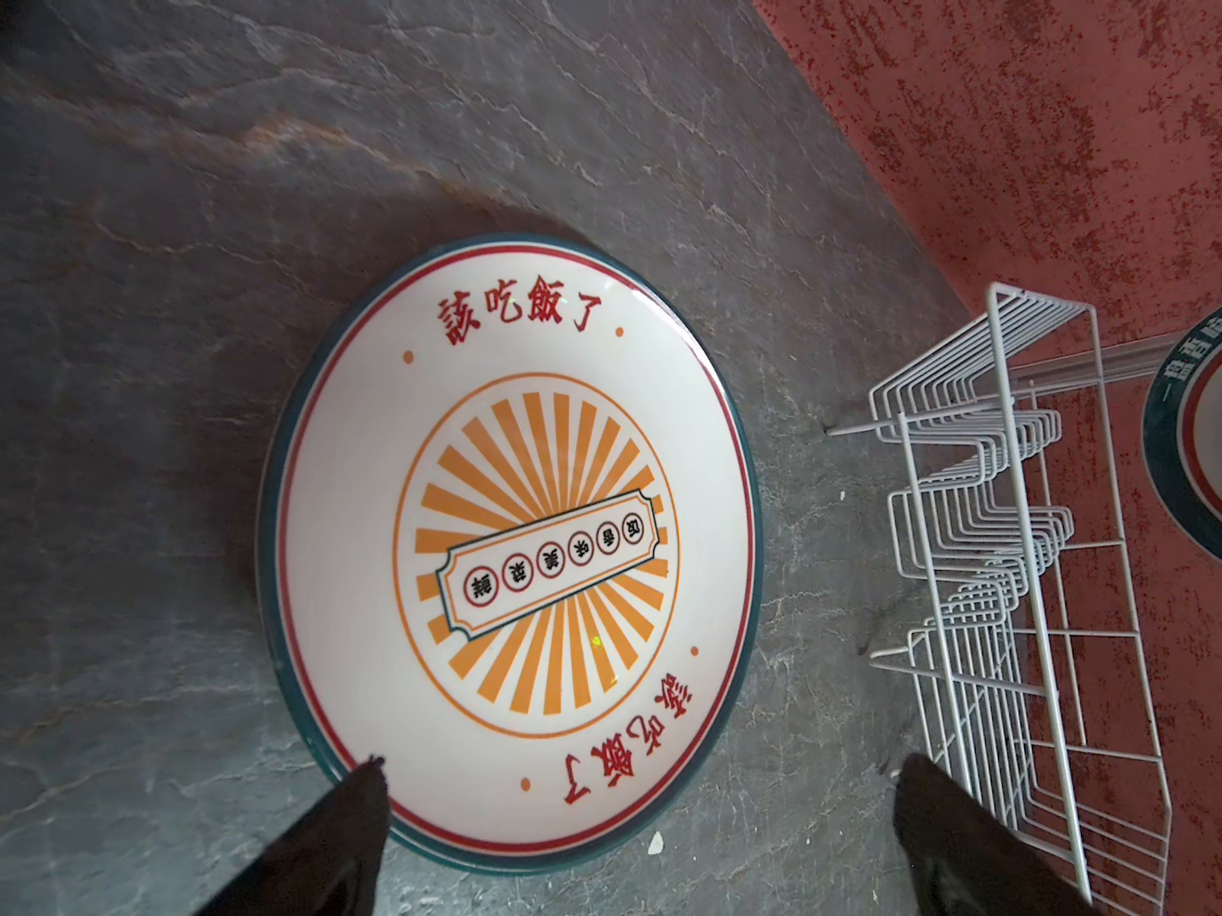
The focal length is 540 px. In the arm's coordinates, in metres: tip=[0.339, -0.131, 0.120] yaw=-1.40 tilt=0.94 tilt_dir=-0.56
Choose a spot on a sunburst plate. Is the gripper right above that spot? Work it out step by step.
Sunburst plate: at (512, 544)
Spot straight below the gripper: (414, 705)
Gap right in the picture ≈ 0.032 m
Gap up in the picture ≈ 0.047 m
Picture right, in the arm's axes = (cos(yaw), sin(yaw)) = (cos(-1.40), sin(-1.40)) = (0.170, -0.985)
Picture up, in the arm's axes = (-sin(yaw), cos(yaw)) = (0.985, 0.170)
Move = gap right * picture right + gap up * picture up = 0.032 * (0.170, -0.985) + 0.047 * (0.985, 0.170) = (0.052, -0.024) m
New position = tip + move = (0.339, -0.131) + (0.052, -0.024) = (0.391, -0.155) m
Distance to move = sqrt(0.052^2 + (-0.024)^2) = 0.057 m
Lined up (within 0.02 m)? 0.057 >= 0.02, so no
